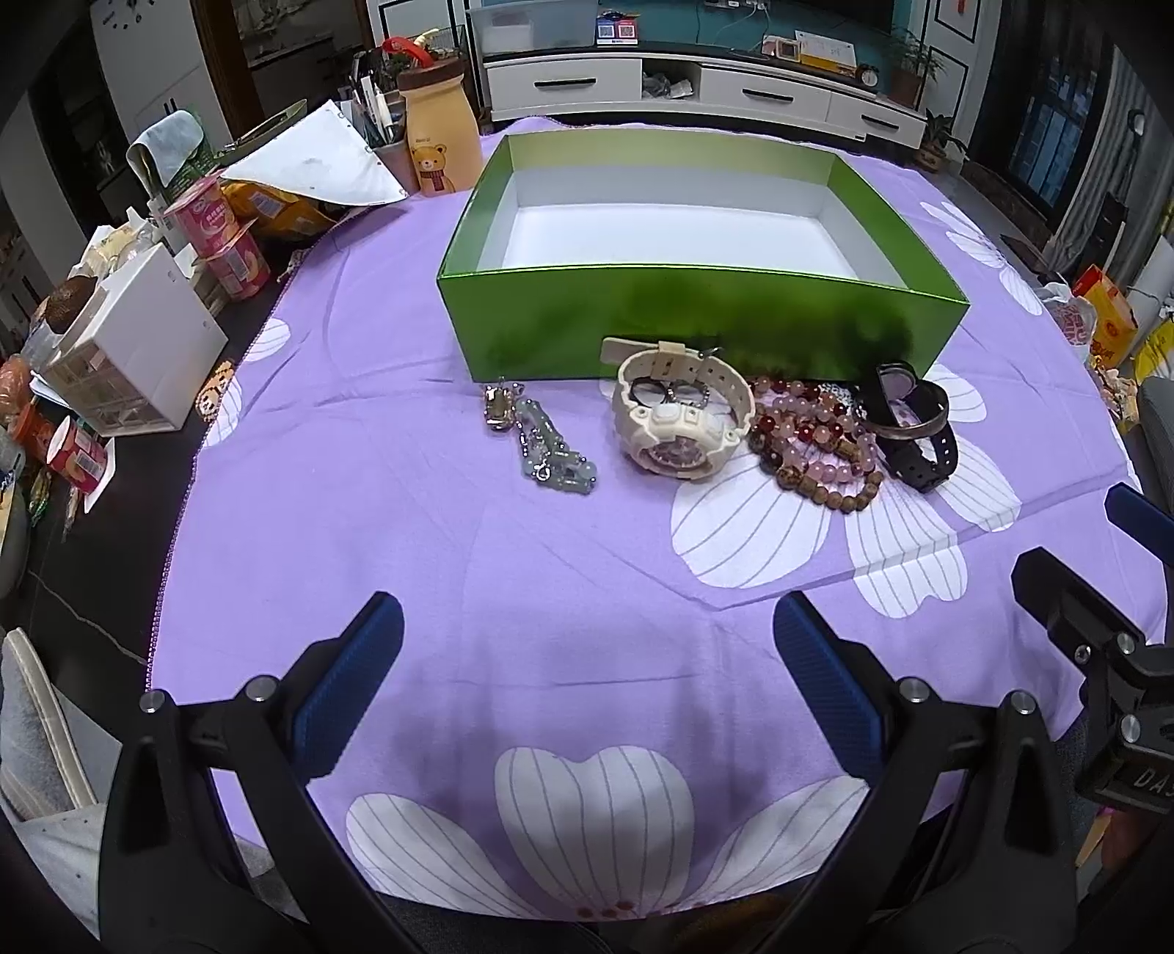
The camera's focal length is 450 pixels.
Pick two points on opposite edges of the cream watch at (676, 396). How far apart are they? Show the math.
Physical size ≈ 6.3 cm
Opposite edges: (669, 476), (681, 344)
Apparent size = √((681 - 669)² + (476 - 344)²) = 133 px
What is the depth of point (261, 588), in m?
0.184
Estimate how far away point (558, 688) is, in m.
0.163
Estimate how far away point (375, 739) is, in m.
0.151
